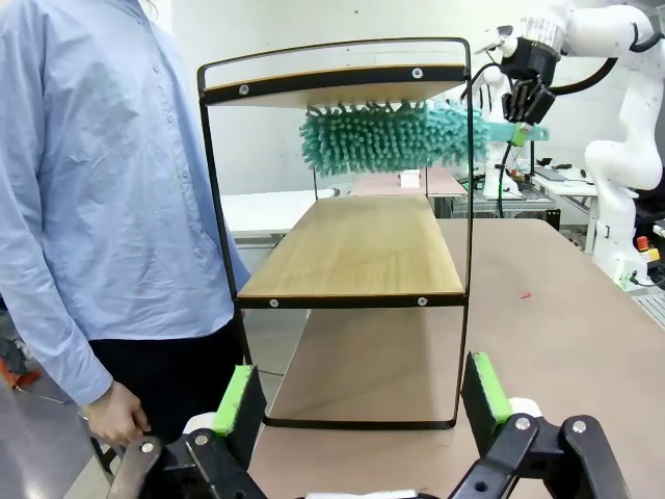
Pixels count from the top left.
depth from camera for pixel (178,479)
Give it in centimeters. 8.6 centimeters
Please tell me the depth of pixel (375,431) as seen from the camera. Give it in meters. 0.366 meters
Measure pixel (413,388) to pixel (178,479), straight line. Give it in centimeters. 37.2 centimeters
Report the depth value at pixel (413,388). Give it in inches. 16.7 inches
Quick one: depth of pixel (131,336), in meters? 0.448 meters
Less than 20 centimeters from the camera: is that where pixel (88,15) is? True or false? false
